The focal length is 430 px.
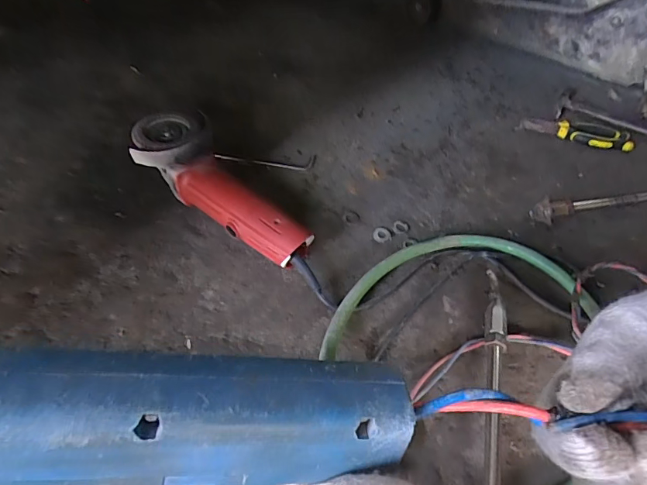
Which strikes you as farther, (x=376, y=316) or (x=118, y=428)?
(x=376, y=316)

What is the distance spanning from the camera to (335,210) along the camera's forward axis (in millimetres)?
639

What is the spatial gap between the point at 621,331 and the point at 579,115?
0.78m

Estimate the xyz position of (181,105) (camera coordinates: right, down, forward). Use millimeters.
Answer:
(-249, -243, 788)

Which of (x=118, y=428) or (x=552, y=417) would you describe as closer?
(x=118, y=428)

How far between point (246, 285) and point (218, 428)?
41.0cm

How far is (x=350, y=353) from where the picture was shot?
0.48 m

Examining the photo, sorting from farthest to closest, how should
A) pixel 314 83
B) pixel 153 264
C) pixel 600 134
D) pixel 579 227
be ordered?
pixel 314 83 → pixel 600 134 → pixel 579 227 → pixel 153 264

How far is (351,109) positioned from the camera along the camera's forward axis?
32.60 inches

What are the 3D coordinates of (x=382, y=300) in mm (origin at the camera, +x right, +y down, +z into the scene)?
(73, 72, 525)

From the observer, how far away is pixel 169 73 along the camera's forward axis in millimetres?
937

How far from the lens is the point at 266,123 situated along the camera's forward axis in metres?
0.78

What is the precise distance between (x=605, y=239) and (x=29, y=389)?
69.5 cm

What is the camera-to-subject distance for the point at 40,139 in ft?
2.49

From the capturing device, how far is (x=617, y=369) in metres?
0.17

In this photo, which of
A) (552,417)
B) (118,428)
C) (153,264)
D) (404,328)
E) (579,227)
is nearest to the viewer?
(118,428)

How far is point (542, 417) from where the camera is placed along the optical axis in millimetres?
164

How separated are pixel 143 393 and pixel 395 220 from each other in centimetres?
51.6

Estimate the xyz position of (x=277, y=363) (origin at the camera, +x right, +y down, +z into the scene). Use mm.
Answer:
(-17, 45, 162)

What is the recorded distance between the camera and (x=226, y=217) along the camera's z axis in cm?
56.5

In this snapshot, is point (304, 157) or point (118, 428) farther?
point (304, 157)

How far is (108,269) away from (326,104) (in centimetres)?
48.3

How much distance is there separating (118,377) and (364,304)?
0.39 meters
